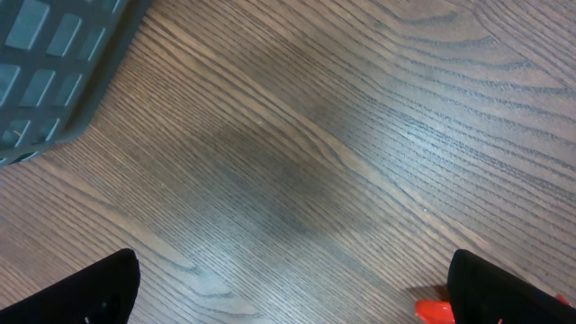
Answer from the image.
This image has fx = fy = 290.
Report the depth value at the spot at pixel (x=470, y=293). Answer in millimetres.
The depth of the spot at pixel (x=470, y=293) is 83 millimetres.
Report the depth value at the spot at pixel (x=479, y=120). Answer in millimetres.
The depth of the spot at pixel (x=479, y=120) is 217 millimetres.
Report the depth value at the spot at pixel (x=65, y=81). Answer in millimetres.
The depth of the spot at pixel (x=65, y=81) is 186 millimetres.
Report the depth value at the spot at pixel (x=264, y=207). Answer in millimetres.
The depth of the spot at pixel (x=264, y=207) is 244 millimetres.
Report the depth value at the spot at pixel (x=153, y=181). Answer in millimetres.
The depth of the spot at pixel (x=153, y=181) is 252 millimetres.
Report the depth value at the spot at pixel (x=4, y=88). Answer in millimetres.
The depth of the spot at pixel (x=4, y=88) is 152 millimetres.
